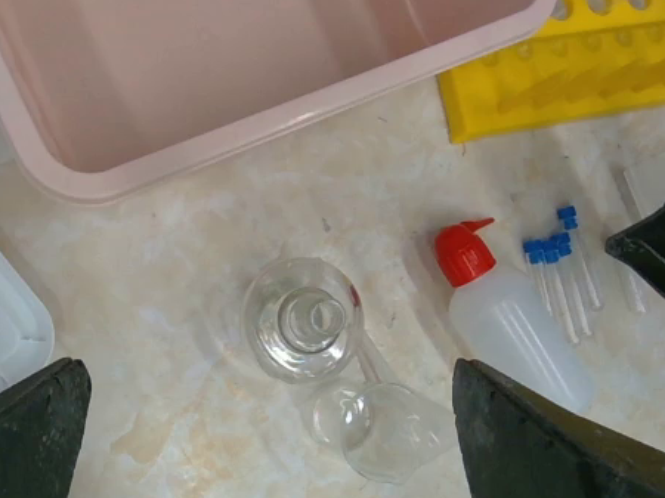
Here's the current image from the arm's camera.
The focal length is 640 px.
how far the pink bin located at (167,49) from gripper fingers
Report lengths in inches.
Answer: 13.3
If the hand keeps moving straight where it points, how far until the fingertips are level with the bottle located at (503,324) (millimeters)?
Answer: 177
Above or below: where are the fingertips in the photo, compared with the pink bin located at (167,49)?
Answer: below
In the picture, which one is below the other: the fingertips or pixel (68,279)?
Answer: the fingertips
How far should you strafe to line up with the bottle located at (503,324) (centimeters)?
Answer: 15.6 right
